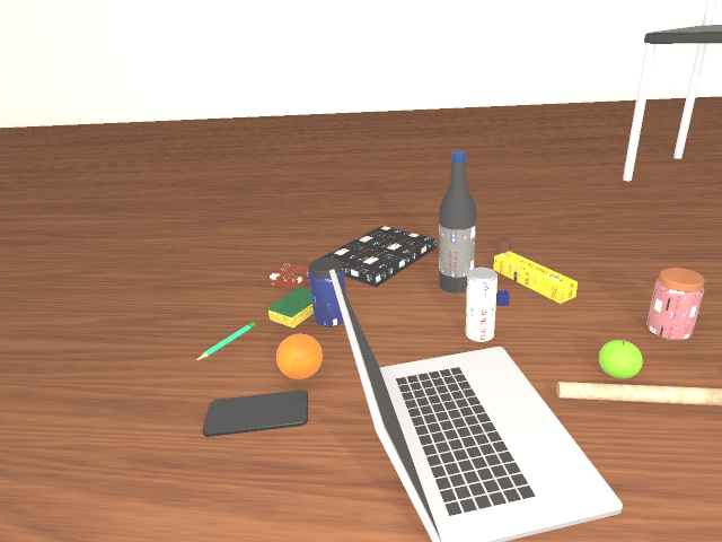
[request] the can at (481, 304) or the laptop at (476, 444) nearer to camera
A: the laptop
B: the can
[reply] A: the laptop
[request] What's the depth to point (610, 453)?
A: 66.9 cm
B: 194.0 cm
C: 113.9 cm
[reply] A: 66.9 cm
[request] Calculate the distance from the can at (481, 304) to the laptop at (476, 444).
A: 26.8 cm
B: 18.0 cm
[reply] A: 26.8 cm
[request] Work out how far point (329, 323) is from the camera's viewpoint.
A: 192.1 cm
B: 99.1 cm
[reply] B: 99.1 cm
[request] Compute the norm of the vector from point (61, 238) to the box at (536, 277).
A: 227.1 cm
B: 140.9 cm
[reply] B: 140.9 cm
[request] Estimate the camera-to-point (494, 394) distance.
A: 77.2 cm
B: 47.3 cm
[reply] A: 77.2 cm
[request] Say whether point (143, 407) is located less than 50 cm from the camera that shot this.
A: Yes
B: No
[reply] B: No
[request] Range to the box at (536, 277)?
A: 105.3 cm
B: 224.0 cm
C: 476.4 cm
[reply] A: 105.3 cm
